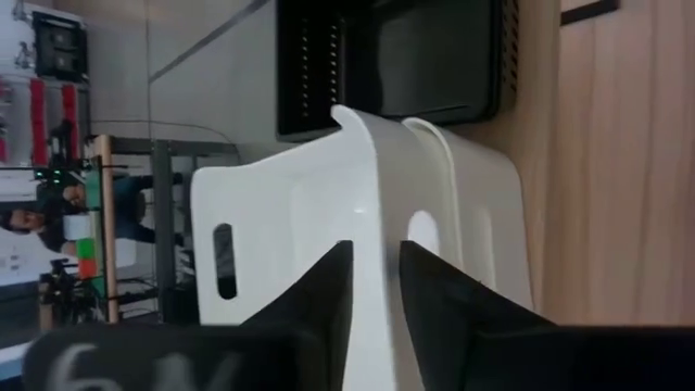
Operator: What's the range from the camera to pixel (222, 84)? Tell me briefly.
Robot: Roughly 2.51m.
Operator: I'd like the distance from the camera to pixel (530, 30). Tell me briefly.
Robot: 0.18m from the camera.
Operator: Which is nearest the camera out of pixel (627, 38) and pixel (114, 138)? Answer in a sentence.
Robot: Pixel (627, 38) is closest.
Operator: quick q: pixel (160, 232) under 0.9m from the cam? (Y/N)
Robot: N
Operator: Which is farther out, pixel (173, 120) or pixel (119, 197)? Tell me briefly.
Robot: Pixel (173, 120), by depth.
Operator: how far between pixel (222, 84) and pixel (160, 232)
Answer in a sentence.
Robot: That's roughly 1.11m.
